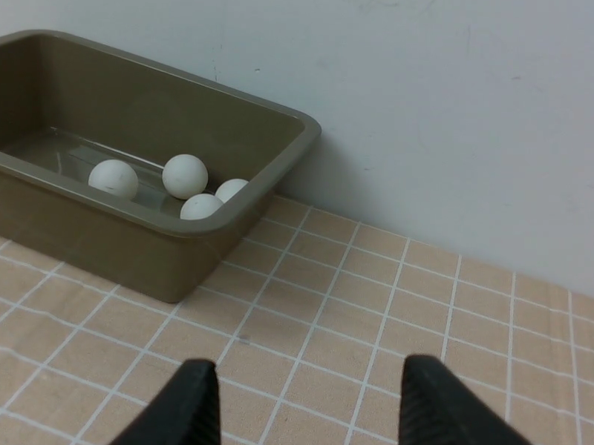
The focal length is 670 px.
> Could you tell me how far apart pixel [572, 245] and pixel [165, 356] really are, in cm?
about 35.6cm
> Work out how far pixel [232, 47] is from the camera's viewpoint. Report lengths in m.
about 0.596m
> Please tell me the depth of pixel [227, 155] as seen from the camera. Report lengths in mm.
about 613mm
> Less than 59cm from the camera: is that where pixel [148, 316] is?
yes
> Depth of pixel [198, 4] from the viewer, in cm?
about 58.7cm
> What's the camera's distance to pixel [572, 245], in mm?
about 578mm
